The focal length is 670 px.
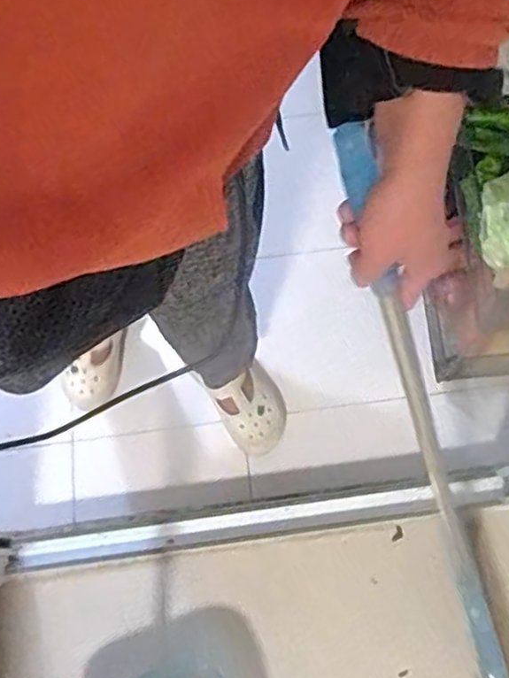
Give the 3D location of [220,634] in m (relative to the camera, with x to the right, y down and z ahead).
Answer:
(-0.048, 0.449, 1.035)

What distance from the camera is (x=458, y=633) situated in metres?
1.019

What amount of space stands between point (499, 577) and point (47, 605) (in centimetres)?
71.7

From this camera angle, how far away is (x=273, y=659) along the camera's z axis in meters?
1.044

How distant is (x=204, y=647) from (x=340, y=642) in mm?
210

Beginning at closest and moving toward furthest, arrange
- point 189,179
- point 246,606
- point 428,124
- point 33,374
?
point 189,179 < point 428,124 < point 33,374 < point 246,606

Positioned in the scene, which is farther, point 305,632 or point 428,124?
point 305,632

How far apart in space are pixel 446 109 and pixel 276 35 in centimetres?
15.2

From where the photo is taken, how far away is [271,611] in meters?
1.057

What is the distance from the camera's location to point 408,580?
3.438ft

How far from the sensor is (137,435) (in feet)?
3.952

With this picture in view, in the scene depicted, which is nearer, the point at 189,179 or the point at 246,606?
the point at 189,179

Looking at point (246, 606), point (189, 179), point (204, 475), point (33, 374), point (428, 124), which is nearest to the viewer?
point (189, 179)

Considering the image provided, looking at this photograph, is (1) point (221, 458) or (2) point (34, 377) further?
(1) point (221, 458)

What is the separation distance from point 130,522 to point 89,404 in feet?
0.698

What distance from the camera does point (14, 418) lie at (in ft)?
3.800

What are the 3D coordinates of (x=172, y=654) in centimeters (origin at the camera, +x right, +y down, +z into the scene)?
(-12.1, 47.5, 103.3)

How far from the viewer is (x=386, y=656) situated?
1037mm

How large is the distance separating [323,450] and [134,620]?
1.299ft

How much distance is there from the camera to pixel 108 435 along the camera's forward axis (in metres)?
1.203

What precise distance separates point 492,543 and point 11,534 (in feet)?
2.514

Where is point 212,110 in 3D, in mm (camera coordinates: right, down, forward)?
(-16, -89, 260)
